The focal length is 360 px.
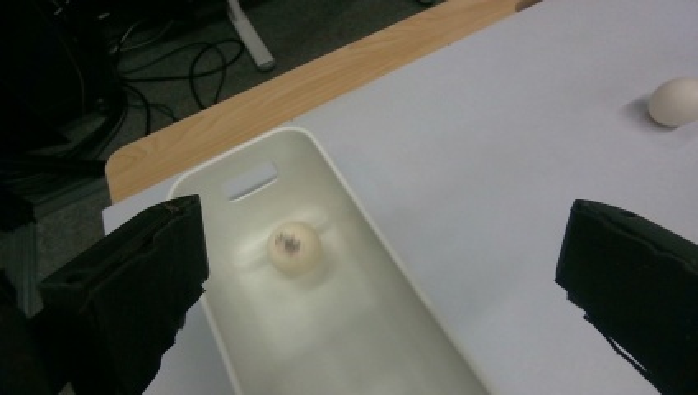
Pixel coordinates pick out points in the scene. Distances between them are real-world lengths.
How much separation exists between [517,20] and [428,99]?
0.547 feet

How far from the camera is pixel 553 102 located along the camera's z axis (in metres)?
0.342

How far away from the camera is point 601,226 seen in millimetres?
73

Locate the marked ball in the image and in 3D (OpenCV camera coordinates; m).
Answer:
[295, 249], at (-0.038, 0.036, 0.253)

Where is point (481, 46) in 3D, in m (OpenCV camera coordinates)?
(0.147, -0.169, 0.395)

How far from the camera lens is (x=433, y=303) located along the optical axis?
256mm

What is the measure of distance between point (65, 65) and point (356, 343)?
143.3 cm

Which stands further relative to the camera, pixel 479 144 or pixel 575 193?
pixel 479 144

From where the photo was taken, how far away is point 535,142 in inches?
12.60

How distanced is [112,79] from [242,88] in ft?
1.642

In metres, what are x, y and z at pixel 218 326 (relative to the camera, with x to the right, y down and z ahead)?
(-0.074, 0.072, 0.200)

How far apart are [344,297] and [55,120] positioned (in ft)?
4.950

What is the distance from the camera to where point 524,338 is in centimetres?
23.8

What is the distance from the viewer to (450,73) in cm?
37.9

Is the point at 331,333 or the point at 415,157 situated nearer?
the point at 331,333

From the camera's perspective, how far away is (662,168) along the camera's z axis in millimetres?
293

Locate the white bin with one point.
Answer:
(395, 272)

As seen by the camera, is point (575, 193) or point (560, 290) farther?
point (575, 193)

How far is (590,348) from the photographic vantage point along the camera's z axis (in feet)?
0.757
